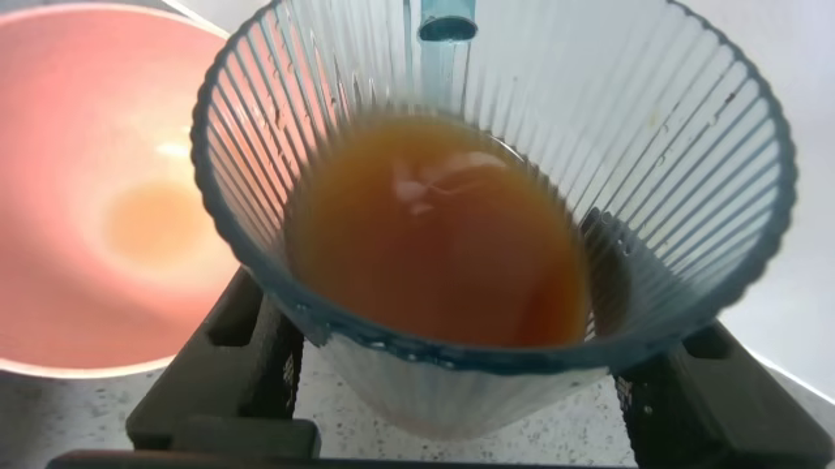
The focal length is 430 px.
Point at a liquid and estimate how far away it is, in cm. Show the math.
Position in the image: (154, 216)
Opposite edges: (138, 185), (170, 265)
Size in the image = √((170 − 138)² + (265 − 185)²) = 86 px
Actual size ≈ 4.4 cm
Distance from the camera = focal length × actual size / size in the image = 430 × 4.4 / 86 = 22.0 cm
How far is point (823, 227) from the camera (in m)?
0.231
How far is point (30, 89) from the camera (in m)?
0.171
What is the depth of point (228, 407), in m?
0.067
